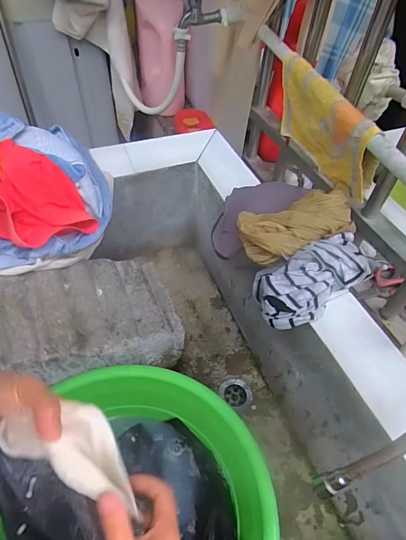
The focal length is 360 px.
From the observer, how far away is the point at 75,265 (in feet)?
1.940

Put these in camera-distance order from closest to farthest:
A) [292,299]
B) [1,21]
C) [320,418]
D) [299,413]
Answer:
[292,299]
[320,418]
[299,413]
[1,21]

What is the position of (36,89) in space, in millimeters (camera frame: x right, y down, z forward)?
(-438, -476, 956)

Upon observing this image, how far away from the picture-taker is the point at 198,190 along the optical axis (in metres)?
0.732

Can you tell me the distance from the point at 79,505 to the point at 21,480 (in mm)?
52

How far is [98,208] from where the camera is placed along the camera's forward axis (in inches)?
23.90

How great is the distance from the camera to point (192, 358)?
687 mm

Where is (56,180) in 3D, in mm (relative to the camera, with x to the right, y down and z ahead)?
(-224, -137, 552)

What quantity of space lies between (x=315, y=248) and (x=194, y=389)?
264 millimetres

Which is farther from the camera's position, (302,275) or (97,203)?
(97,203)

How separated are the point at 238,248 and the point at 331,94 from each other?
249 mm

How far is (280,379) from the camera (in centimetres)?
60.8

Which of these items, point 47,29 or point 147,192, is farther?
point 47,29

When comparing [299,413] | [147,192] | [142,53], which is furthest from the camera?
[142,53]

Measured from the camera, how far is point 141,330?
0.569 metres

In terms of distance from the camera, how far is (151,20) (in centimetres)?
93.1

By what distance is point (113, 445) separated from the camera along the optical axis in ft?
1.099

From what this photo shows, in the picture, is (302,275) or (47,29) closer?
(302,275)

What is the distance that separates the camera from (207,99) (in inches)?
43.03

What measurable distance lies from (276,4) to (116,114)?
0.646 metres

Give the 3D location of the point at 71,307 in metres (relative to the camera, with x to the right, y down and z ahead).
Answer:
(-0.199, 0.057, 0.539)

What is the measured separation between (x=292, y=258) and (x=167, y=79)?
0.829 meters

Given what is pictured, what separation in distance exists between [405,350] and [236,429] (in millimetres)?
246
